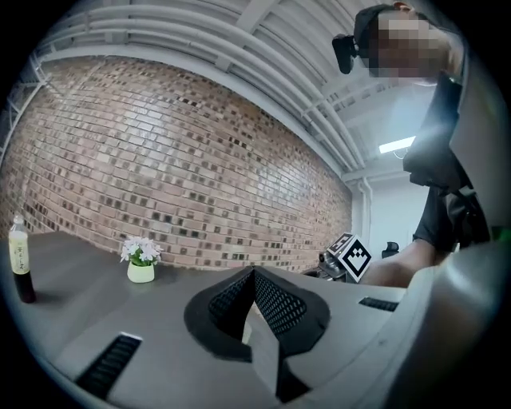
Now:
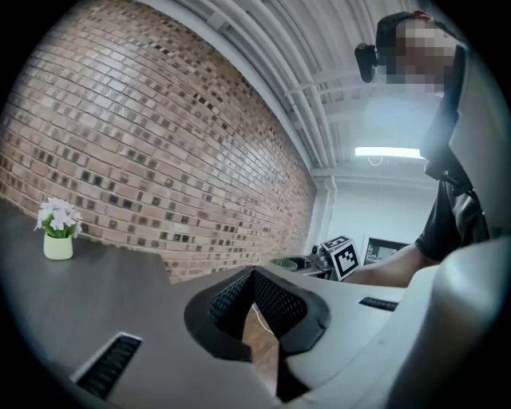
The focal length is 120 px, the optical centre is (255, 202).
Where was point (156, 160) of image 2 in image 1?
[213, 198]
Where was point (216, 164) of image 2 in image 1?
[258, 192]
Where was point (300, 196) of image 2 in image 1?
[336, 204]
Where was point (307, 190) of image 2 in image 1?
[342, 197]
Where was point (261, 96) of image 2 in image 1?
[281, 122]
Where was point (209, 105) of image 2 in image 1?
[243, 145]
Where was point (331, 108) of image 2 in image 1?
[346, 113]
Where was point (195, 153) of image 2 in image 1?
[240, 187]
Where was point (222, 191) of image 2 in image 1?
[266, 214]
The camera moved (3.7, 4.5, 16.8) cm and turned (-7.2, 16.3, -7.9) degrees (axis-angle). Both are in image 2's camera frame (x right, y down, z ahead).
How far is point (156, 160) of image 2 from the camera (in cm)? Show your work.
Match in image 1: (213, 198)
Lens distortion: too large to triangulate
Depth ≈ 52.7 cm
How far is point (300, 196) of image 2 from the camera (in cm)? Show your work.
Match in image 1: (336, 204)
Lens distortion: too large to triangulate
Depth ≈ 210.6 cm
